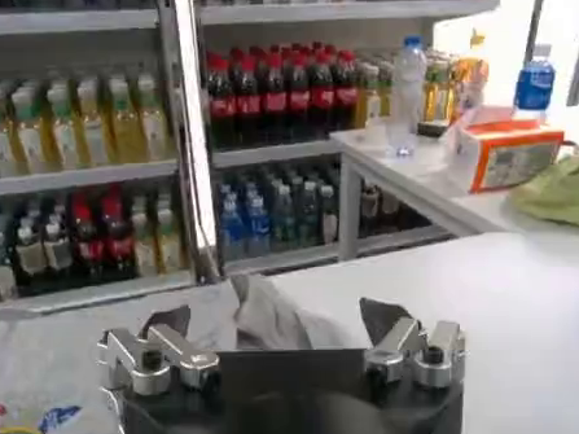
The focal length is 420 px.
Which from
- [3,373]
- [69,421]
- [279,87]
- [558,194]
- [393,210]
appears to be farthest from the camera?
[393,210]

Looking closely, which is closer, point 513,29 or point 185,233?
point 185,233

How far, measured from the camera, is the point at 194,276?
116.6cm

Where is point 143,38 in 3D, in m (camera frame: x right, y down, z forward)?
(-0.456, -0.555, 1.292)

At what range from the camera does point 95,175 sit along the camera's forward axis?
1023mm

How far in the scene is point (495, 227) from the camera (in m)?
0.578

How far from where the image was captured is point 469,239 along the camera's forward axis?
0.528m

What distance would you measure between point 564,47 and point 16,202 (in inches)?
102.86

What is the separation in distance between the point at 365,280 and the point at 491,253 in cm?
16.3

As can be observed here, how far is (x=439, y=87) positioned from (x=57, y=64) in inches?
45.34

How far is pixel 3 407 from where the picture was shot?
0.942ft

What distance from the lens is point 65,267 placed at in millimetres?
1085

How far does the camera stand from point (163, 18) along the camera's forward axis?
0.924 meters

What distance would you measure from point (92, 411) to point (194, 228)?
809 mm

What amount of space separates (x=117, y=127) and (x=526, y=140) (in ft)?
2.890

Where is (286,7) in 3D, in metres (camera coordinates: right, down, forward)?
(-0.007, -0.520, 1.055)

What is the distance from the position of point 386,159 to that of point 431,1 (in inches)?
24.96

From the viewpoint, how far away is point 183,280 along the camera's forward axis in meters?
1.175

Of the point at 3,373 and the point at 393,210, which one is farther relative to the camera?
the point at 393,210

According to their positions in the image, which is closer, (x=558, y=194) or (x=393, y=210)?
(x=558, y=194)

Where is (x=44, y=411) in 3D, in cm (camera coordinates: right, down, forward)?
(-17.3, 13.8, 28.6)

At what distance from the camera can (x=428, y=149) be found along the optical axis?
89.2 centimetres

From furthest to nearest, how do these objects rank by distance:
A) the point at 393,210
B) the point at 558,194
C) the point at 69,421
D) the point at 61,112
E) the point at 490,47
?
the point at 490,47 → the point at 393,210 → the point at 61,112 → the point at 558,194 → the point at 69,421
